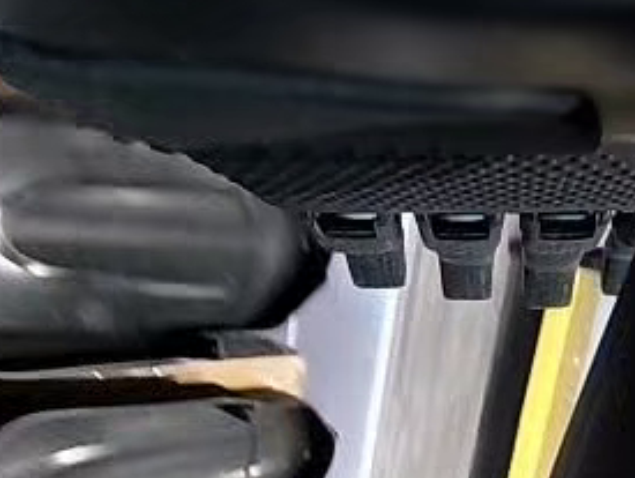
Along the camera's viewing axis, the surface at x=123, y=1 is 0.058 m out.
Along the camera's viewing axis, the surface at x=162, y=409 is 0.411 m out.
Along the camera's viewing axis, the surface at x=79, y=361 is 0.415 m out.
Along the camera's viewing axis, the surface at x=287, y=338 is 0.552 m out.
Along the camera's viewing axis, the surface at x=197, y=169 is 0.451 m out.
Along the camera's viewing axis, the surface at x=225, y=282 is 0.481 m out.
